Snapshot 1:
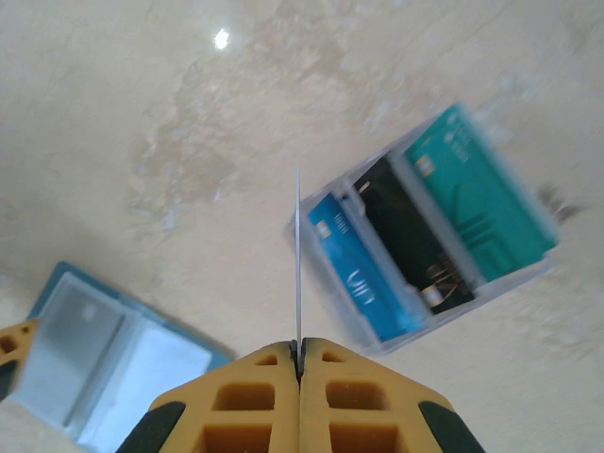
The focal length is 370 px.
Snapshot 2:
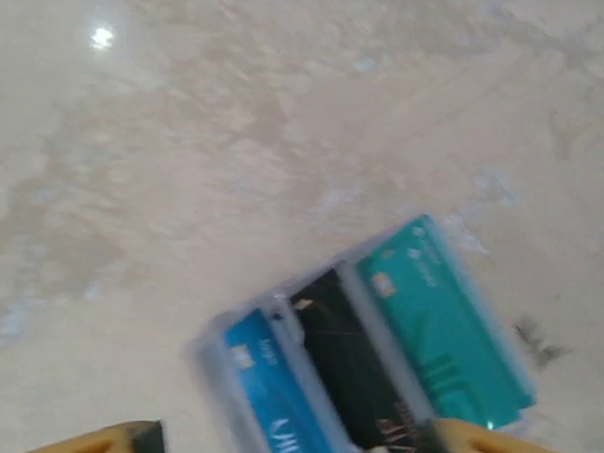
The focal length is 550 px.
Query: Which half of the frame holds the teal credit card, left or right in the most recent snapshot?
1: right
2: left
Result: 1: right
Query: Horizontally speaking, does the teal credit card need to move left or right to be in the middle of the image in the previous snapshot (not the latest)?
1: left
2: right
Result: 1: left
